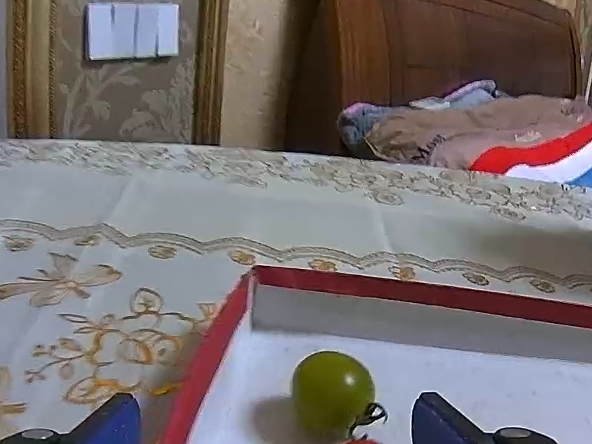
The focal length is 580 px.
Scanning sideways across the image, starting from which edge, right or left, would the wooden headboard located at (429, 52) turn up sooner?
right
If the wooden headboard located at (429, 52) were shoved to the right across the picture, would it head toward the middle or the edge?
the edge
